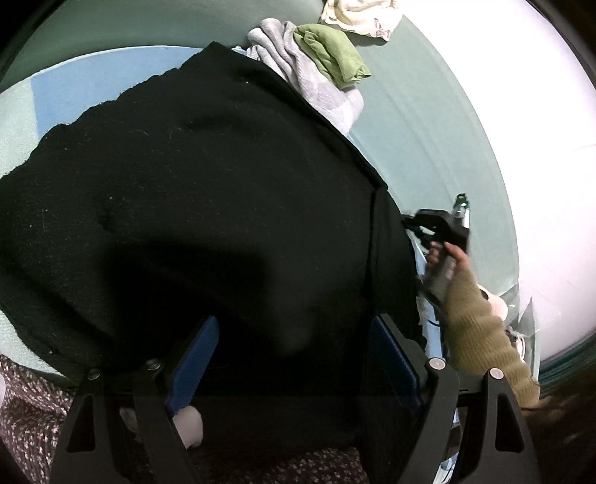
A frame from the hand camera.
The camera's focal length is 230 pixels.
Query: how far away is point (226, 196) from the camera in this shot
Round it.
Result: 15 cm.
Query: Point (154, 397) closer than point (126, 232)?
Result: Yes.
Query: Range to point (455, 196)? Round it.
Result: 51 cm.
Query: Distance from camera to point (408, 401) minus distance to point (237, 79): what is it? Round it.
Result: -13 cm.
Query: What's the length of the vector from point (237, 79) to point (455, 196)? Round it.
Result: 61 cm.
